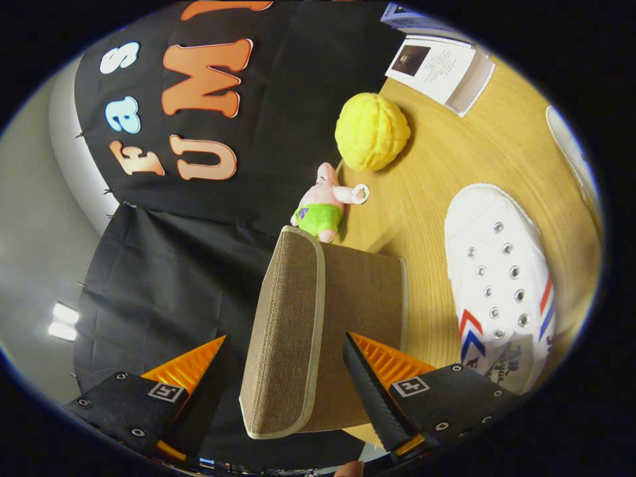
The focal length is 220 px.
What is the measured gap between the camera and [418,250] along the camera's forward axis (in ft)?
0.862

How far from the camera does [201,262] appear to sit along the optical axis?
3.245 ft

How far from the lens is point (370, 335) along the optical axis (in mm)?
207

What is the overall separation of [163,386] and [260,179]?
927 millimetres

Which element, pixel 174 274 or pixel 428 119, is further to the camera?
pixel 174 274

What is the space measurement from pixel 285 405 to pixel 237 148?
873mm

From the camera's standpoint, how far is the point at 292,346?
153 mm

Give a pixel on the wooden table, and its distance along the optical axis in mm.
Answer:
(454, 152), 214 mm

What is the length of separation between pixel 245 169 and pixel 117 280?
95.7 cm

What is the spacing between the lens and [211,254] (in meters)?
1.032

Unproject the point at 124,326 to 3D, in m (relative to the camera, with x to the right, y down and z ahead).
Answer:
(-0.918, 0.488, 0.652)

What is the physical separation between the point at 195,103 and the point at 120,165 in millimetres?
694

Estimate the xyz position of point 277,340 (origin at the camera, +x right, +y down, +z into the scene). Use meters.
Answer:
(-0.029, 0.092, 0.151)

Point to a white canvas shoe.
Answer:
[497, 278]

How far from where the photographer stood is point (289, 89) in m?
0.504

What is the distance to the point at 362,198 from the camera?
18.03 inches

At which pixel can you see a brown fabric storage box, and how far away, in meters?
[364,292], 0.233 meters

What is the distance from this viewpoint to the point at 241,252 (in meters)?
1.084

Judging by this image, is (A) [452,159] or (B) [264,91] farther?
(B) [264,91]

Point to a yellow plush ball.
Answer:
(373, 131)
